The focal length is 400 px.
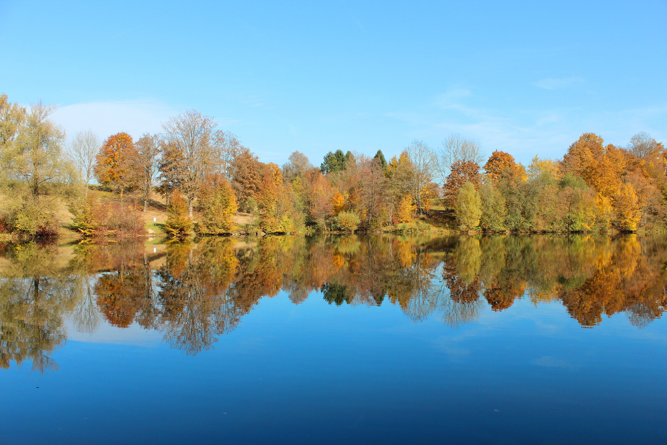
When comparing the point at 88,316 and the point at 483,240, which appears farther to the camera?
the point at 483,240

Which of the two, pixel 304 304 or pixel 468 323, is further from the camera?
pixel 304 304

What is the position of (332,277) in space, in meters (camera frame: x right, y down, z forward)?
(-0.04, 2.15, 15.74)

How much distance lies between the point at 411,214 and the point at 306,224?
13772 millimetres

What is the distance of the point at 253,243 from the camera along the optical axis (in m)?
32.5

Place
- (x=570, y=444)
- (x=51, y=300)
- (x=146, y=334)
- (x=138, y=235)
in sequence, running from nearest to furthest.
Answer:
(x=570, y=444) → (x=146, y=334) → (x=51, y=300) → (x=138, y=235)

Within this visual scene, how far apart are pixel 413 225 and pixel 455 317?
135ft

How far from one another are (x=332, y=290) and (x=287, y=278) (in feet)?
8.96

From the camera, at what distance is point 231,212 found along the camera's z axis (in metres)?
41.1

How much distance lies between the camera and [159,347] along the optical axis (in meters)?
7.41

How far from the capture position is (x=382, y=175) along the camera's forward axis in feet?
170

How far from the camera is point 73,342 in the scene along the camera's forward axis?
25.1ft

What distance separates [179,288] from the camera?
41.3 feet

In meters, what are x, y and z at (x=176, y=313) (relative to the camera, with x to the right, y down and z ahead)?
(-3.72, 2.15, 9.54)

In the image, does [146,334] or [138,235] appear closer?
[146,334]

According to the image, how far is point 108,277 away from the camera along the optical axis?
1452cm

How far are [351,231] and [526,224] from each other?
2083 centimetres

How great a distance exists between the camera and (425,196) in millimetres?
53562

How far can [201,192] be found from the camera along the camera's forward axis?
41906mm

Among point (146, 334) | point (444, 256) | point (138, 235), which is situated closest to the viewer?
point (146, 334)

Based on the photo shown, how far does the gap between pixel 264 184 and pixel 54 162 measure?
21807mm

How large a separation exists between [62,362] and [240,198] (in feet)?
146

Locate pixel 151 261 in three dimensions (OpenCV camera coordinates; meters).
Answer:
(-8.78, 1.88, 19.39)
